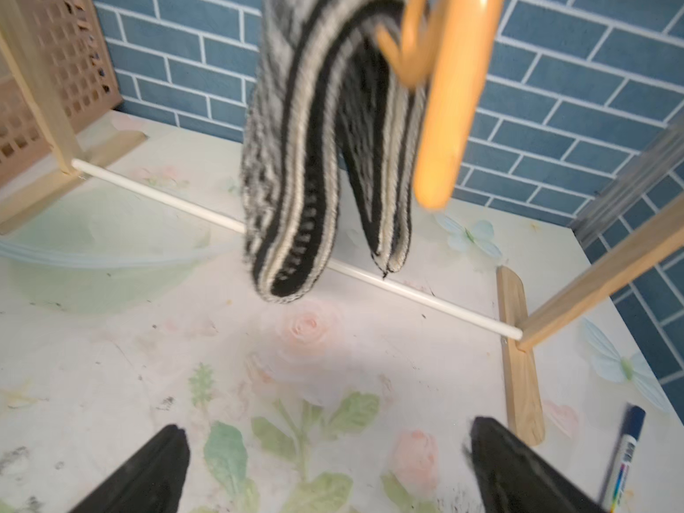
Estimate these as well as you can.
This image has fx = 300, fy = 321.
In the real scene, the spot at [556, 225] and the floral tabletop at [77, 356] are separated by 72.5 cm, point to point.
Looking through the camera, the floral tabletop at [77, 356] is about 24.5 cm away.
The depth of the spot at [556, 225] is 57.9 cm.
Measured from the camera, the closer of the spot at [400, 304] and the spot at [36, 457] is the spot at [36, 457].
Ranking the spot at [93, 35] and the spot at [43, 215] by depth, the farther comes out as the spot at [93, 35].
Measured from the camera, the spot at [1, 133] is 33.3 cm away.
